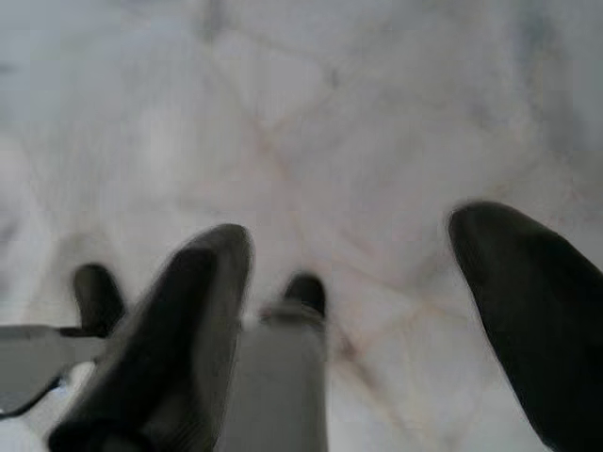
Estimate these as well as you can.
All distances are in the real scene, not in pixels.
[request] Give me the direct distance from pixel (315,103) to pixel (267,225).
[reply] 224 mm
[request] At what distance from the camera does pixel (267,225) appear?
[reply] 631 mm
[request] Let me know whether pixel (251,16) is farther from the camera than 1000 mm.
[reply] No
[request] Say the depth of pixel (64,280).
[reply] 648 mm
